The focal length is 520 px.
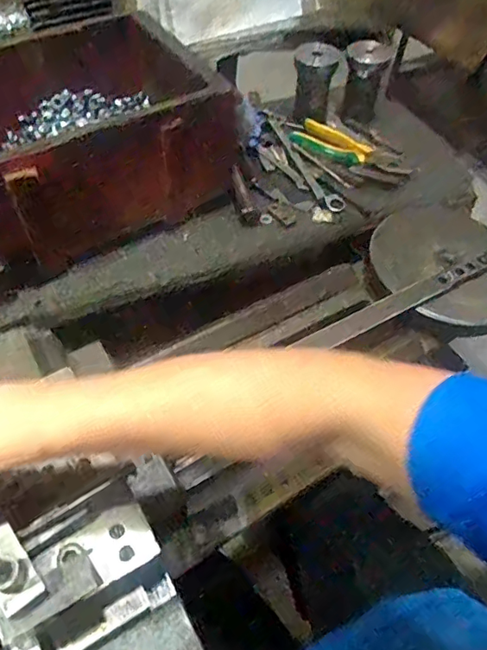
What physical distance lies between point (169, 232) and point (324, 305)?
0.741 feet

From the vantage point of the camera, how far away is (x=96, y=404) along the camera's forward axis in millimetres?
304

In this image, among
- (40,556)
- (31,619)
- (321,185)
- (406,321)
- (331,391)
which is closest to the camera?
(331,391)

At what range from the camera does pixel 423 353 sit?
597 millimetres

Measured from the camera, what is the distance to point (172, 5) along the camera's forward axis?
742 millimetres

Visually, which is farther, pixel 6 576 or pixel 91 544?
pixel 91 544

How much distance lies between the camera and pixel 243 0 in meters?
0.787

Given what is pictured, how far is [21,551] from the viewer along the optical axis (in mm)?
334

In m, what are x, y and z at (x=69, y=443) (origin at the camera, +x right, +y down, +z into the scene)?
(-0.100, 0.068, 0.299)

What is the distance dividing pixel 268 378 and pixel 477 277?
42.1 centimetres

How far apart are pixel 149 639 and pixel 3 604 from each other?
0.420ft

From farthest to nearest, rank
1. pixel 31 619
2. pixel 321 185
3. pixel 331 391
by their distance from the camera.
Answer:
pixel 321 185 > pixel 31 619 > pixel 331 391

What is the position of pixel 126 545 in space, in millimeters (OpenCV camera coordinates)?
(-85, 160, 378)

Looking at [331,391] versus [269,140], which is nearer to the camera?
[331,391]

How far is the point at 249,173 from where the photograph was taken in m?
0.750

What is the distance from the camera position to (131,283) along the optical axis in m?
0.650

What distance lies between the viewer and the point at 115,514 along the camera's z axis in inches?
15.35

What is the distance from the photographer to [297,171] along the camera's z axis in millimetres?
770

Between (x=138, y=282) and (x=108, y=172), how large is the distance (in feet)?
0.514

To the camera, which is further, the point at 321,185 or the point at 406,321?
the point at 321,185

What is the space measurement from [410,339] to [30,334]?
1.363 ft

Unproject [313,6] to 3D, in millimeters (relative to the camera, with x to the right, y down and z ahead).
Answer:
(110, -503, 823)

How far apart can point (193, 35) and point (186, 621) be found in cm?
76.7
